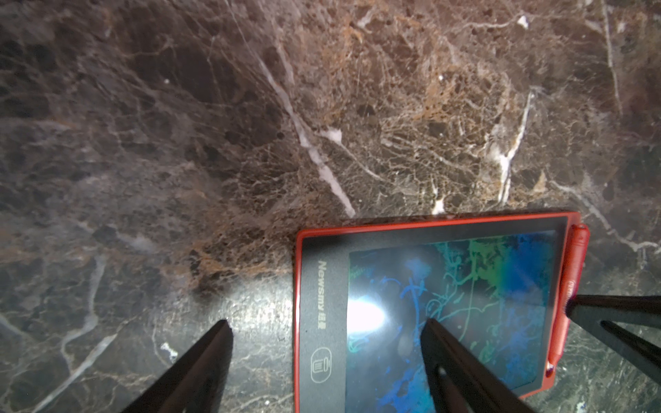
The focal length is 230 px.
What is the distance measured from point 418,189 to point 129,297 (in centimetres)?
15.2

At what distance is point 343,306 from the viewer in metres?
0.126

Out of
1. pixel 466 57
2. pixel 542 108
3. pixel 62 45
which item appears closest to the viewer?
pixel 62 45

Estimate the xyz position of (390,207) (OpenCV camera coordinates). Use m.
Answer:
(0.037, 0.003, 0.133)

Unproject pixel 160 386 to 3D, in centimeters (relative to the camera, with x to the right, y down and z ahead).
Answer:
(-4.4, 4.6, 6.2)

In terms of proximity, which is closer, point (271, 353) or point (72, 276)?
point (72, 276)

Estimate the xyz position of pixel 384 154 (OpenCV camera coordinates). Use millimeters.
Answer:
(32, -24, 128)

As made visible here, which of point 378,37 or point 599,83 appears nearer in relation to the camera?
point 378,37

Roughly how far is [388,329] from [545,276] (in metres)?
0.134

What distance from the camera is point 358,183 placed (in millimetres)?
125

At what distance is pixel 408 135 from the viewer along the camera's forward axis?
130mm

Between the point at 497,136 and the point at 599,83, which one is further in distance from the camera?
the point at 599,83

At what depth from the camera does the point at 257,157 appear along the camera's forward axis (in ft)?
0.355

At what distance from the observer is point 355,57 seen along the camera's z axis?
116 mm

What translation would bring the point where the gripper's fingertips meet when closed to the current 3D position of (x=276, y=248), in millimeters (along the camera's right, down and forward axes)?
(-25, -28, 21)

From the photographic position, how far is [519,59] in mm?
147

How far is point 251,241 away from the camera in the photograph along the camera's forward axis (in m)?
0.113

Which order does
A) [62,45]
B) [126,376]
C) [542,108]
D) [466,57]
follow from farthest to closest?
[542,108]
[466,57]
[126,376]
[62,45]

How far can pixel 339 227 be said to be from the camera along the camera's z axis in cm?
12.2

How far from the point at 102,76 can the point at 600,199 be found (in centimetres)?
33.3

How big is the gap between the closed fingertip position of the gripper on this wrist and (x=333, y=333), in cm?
3.6

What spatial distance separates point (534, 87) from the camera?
0.154 metres

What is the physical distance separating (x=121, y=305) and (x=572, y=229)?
0.939ft

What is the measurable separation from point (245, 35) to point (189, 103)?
36mm

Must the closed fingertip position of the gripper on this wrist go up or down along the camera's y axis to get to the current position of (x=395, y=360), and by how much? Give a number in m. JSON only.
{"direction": "down", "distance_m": 0.041}

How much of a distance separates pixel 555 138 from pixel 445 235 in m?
0.114

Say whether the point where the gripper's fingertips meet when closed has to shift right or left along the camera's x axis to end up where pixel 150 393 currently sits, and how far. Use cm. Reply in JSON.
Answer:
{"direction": "left", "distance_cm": 4.6}
